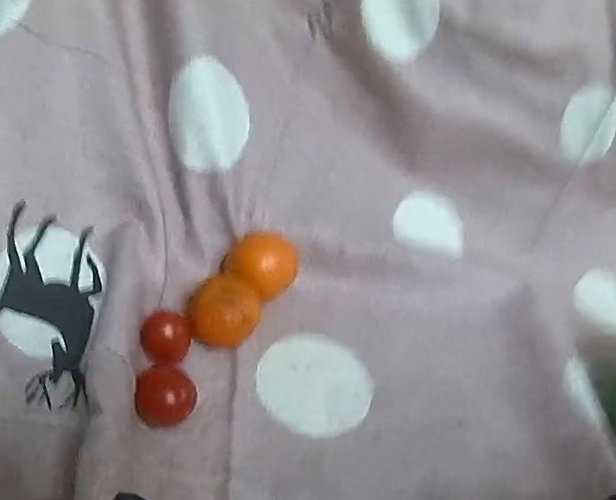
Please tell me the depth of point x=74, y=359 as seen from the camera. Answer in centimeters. Point x=74, y=359 sits about 25.4 cm away.
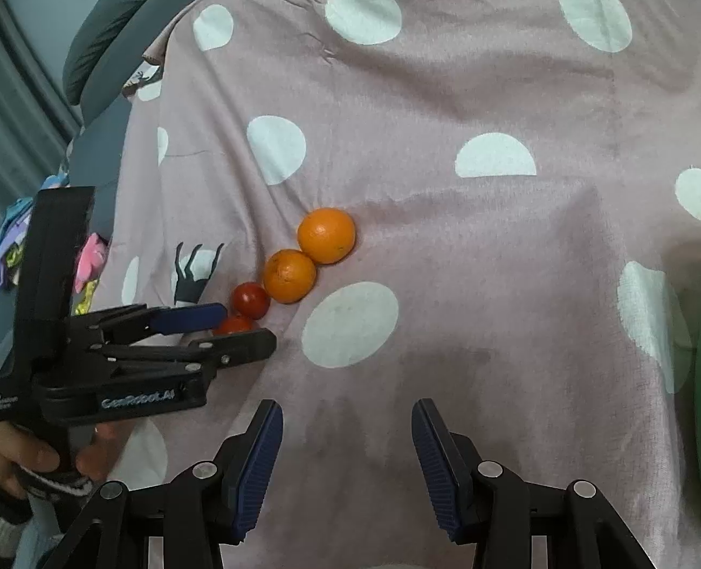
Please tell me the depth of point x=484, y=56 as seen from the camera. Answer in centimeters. Point x=484, y=56 sits about 20.6 cm away.
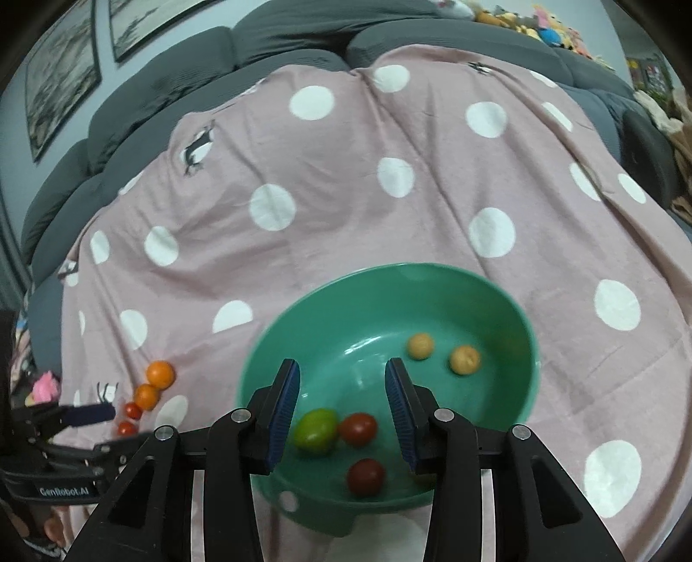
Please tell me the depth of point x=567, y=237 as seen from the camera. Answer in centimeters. Point x=567, y=237 sits about 23.8 cm away.
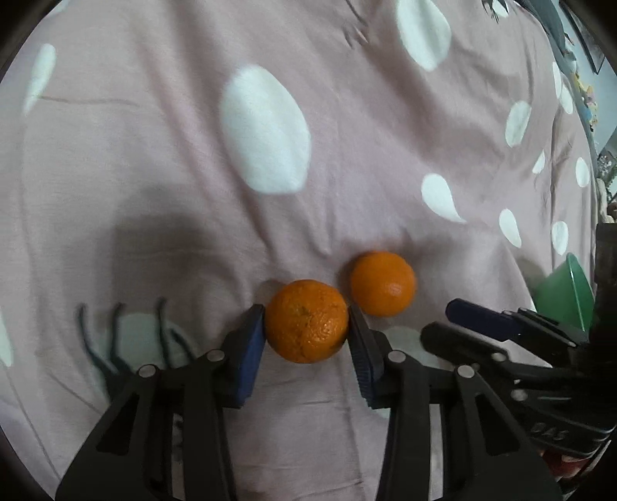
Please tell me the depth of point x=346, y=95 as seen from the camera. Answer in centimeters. Point x=346, y=95 sits about 14.6 cm away.
